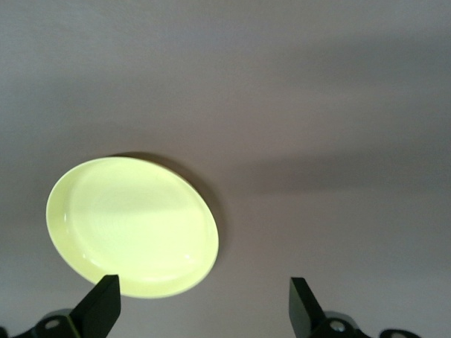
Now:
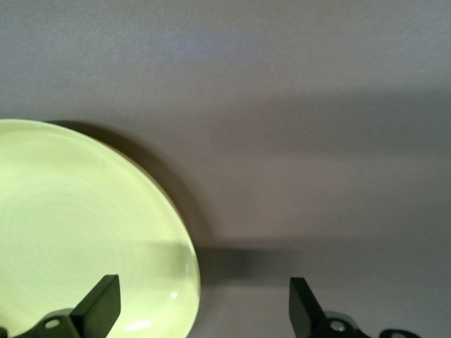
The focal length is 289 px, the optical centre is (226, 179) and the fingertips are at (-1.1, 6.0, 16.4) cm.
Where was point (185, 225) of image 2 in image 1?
[207, 205]
